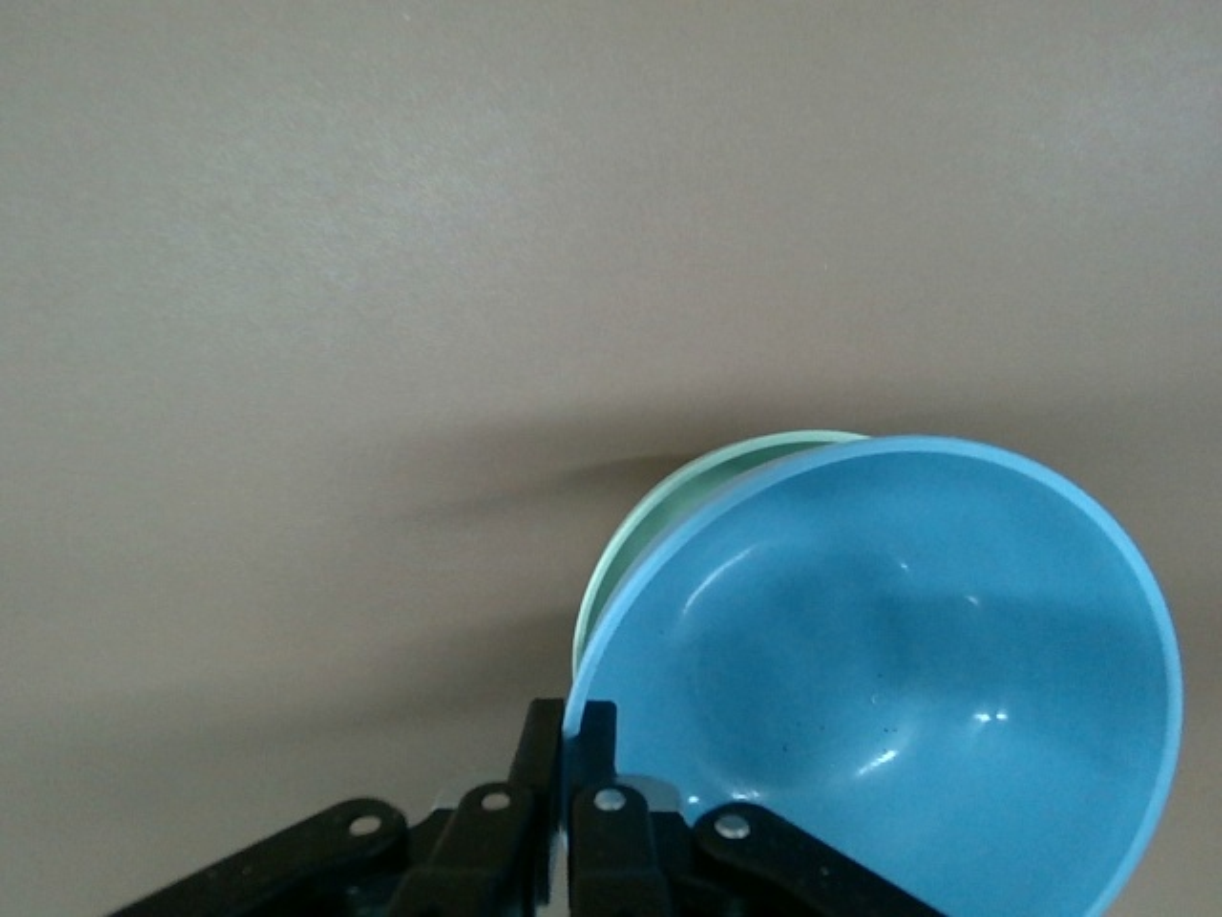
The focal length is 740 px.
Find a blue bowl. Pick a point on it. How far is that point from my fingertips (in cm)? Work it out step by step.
Where the fingertips would meet: at (570, 746), depth: about 16.4 cm
Blue bowl: at (902, 644), depth: about 18.0 cm
Forward = object depth - fingertip depth = 18.0 - 16.4 = 1.6 cm
Right of the fingertips: about 8.0 cm
Down from the fingertips: about -1.9 cm
Distance = sqrt(forward^2 + right^2 + down^2) = sqrt(1.6^2 + 8.0^2 + (-1.9)^2) = 8.4 cm
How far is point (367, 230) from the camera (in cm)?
23.2
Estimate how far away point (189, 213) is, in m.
0.225
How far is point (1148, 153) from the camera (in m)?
0.253
